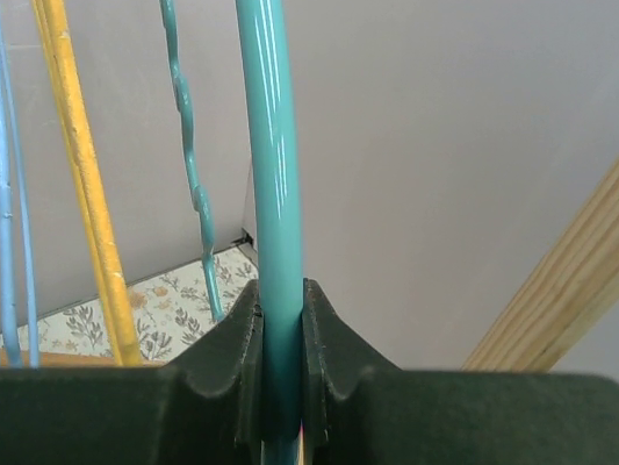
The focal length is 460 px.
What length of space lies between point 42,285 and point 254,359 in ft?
1.967

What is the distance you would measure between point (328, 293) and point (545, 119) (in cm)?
37.4

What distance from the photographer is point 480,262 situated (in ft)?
1.557

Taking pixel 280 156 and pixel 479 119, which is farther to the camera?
pixel 479 119

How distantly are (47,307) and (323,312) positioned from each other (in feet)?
1.970

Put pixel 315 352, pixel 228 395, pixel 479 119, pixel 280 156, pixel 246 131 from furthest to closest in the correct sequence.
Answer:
pixel 246 131, pixel 479 119, pixel 280 156, pixel 315 352, pixel 228 395

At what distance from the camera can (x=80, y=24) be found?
437 mm

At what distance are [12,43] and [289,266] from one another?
43.8 cm

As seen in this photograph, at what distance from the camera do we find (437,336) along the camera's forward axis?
0.542 m

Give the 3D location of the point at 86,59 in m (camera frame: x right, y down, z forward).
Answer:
(-0.231, -0.179, 0.459)

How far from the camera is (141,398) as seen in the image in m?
0.034

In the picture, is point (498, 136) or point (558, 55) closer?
point (558, 55)

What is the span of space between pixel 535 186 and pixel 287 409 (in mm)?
377

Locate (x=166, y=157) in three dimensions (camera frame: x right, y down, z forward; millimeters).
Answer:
(-191, -100, 603)

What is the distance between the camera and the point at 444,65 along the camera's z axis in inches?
17.46

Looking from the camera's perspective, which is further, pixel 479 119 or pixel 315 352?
pixel 479 119

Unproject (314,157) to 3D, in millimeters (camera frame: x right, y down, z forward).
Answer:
(6, -99, 609)

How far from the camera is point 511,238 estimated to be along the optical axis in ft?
1.454

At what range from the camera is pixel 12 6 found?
0.389 meters

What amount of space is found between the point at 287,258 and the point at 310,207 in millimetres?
533

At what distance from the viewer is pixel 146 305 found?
61.9 centimetres

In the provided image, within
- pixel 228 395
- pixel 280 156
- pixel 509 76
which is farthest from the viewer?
pixel 509 76

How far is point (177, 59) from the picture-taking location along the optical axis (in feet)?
1.717
